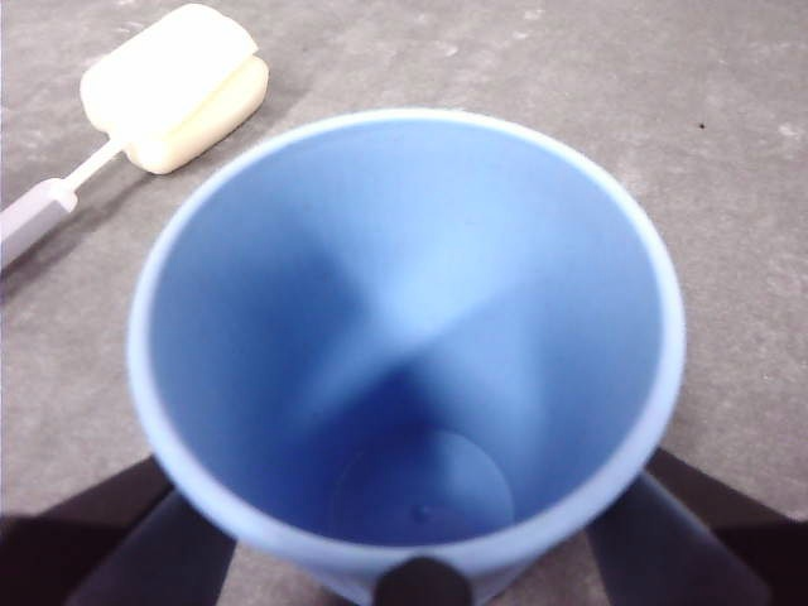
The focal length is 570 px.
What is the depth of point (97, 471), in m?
0.181
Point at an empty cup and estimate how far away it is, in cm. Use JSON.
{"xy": [404, 355], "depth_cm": 15.0}
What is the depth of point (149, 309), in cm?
8.5
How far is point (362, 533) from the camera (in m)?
0.157
